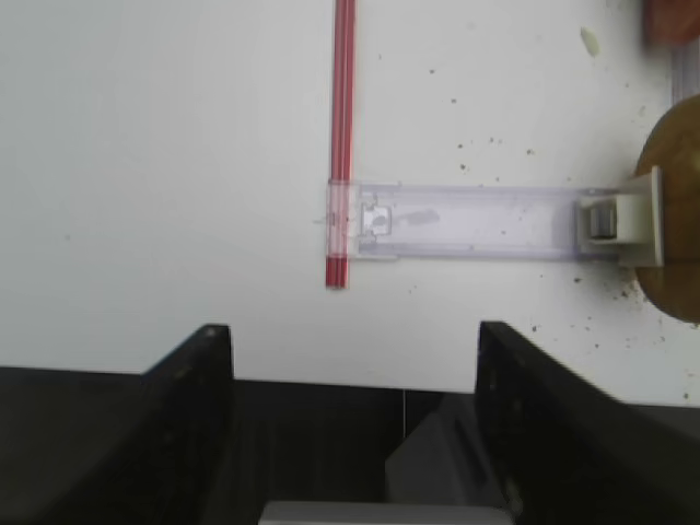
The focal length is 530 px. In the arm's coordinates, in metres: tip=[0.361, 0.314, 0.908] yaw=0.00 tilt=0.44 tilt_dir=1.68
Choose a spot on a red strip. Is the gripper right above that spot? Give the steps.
Red strip: at (343, 55)
Where the gripper would land: (365, 313)
Offset right in the picture ≈ -0.010 m
Offset up in the picture ≈ 0.131 m
Picture right, in the arm's axes = (cos(yaw), sin(yaw)) = (cos(0.00), sin(0.00)) = (1.000, 0.000)
Picture up, in the arm's axes = (-sin(yaw), cos(yaw)) = (0.000, 1.000)
Move = offset right × picture right + offset up × picture up = -0.010 × (1.000, 0.000) + 0.131 × (0.000, 1.000) = (-0.010, 0.131) m
New position = tip + move = (0.361, 0.314) + (-0.010, 0.131) = (0.351, 0.445) m
Distance to move = √((-0.010)² + 0.131²) = 0.131 m
Lined up (within 0.02 m)? 0.131 ≥ 0.02, so no
